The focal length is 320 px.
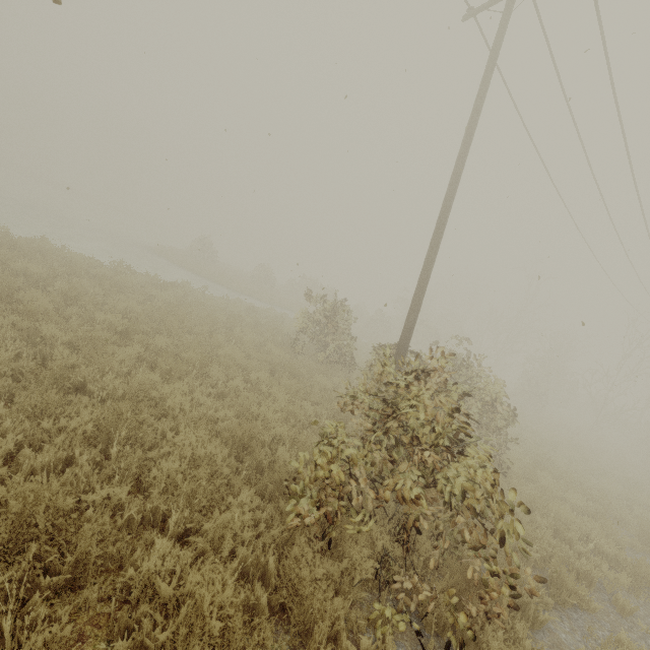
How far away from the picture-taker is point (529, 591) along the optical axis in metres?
3.76

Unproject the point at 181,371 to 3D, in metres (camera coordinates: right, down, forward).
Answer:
(-3.05, 0.98, 6.91)

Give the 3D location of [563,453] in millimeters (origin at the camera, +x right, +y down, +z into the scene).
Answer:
(10952, 5908, 14945)

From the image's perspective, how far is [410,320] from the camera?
7930mm

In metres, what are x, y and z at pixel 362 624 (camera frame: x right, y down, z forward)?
(0.39, 3.14, 3.42)

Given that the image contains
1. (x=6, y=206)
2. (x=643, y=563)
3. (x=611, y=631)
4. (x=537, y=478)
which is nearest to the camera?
(x=611, y=631)

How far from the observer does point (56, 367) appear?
4.60 m

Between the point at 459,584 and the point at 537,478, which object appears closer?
the point at 459,584

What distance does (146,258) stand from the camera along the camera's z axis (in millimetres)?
22328

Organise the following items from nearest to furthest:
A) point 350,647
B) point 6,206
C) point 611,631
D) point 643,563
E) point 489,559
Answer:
1. point 350,647
2. point 489,559
3. point 611,631
4. point 643,563
5. point 6,206

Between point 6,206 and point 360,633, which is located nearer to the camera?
point 360,633

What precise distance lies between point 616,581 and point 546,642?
9.41 ft

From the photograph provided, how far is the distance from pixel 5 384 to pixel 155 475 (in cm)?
270

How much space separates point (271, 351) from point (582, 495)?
1071cm

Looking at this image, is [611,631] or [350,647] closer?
[350,647]

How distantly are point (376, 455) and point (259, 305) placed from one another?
19745mm

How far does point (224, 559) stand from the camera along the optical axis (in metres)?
3.53

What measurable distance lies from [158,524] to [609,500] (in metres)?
12.5

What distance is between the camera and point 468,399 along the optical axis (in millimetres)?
9109

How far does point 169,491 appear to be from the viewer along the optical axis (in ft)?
12.9

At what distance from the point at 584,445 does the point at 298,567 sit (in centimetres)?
2325

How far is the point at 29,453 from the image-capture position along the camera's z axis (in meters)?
3.46

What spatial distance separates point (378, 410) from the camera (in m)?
4.70
